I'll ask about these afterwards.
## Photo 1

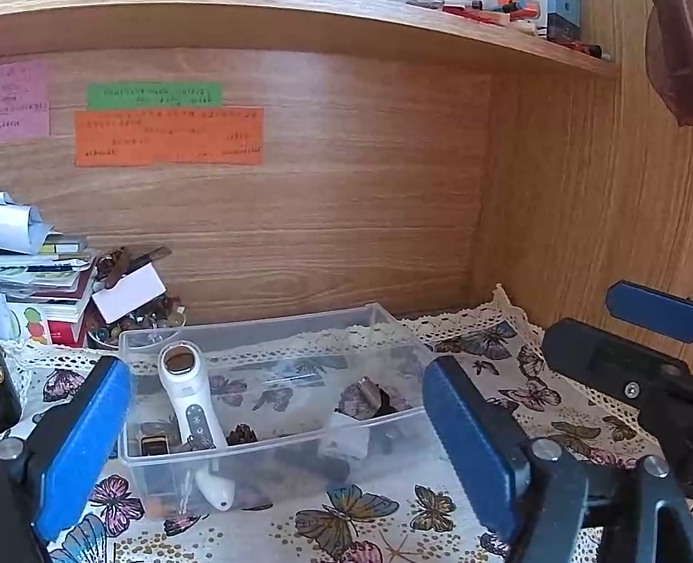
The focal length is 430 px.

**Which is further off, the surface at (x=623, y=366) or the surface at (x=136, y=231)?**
surface at (x=136, y=231)

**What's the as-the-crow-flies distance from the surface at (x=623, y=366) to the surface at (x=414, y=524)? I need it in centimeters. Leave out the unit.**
22.7

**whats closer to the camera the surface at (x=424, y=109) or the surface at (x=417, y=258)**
surface at (x=424, y=109)

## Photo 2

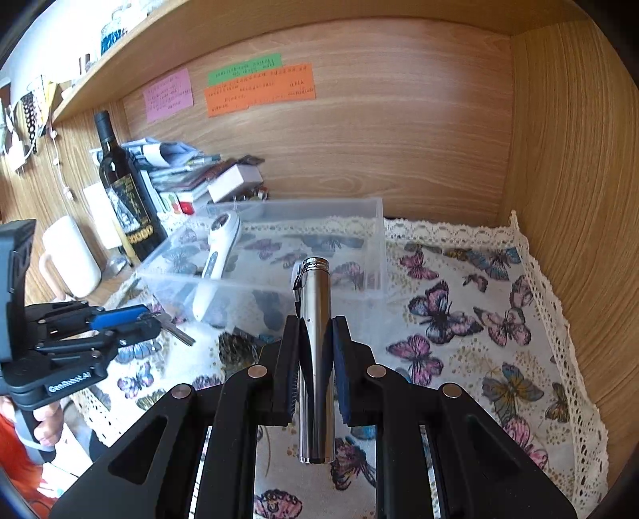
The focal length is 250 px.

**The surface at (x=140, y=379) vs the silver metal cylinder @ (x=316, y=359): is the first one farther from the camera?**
Yes

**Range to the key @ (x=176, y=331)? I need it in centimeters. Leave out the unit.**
16.6

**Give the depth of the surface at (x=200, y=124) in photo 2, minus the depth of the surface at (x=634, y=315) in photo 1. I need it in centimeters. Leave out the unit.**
21.1

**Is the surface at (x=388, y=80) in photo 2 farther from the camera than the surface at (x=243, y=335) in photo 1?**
No

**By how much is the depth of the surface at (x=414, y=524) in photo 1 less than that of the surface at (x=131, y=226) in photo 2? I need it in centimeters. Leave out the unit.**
5.1

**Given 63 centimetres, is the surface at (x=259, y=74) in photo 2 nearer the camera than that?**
Yes

